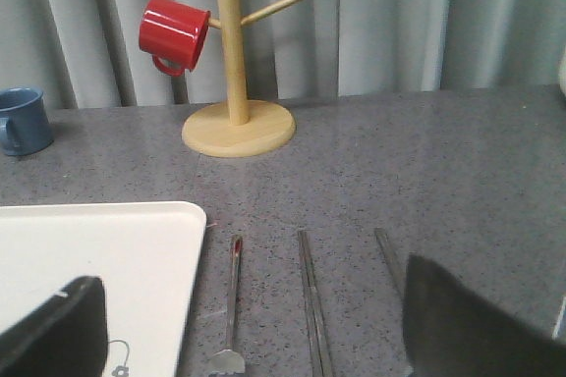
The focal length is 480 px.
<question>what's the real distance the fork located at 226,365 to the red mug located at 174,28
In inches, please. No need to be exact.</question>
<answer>That's roughly 15 inches.</answer>
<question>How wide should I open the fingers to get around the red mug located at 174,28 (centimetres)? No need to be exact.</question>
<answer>Close to 7 centimetres.</answer>
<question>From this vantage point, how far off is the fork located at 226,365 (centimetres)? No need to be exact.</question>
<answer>I'd say 33 centimetres.</answer>
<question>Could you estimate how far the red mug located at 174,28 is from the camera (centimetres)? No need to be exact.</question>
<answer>Roughly 55 centimetres.</answer>
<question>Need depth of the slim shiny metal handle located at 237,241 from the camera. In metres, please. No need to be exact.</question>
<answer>0.45 metres, roughly.</answer>
